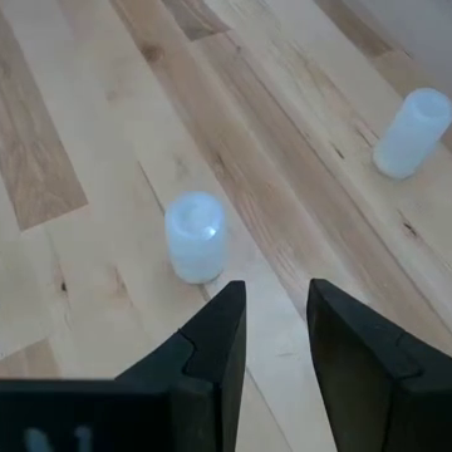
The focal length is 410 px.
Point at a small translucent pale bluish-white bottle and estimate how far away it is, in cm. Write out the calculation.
Location: (193, 214)
Edge pixels: (167, 237), (226, 237)
Size in pixels = 226 - 167 = 59 px
Real size: about 3.1 cm
Distance = focal length * real size / size in pixels = 410 * 3.1 / 59 = 21.5 cm
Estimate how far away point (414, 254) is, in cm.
28.0
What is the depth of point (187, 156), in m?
0.30
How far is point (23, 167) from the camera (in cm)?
29.1
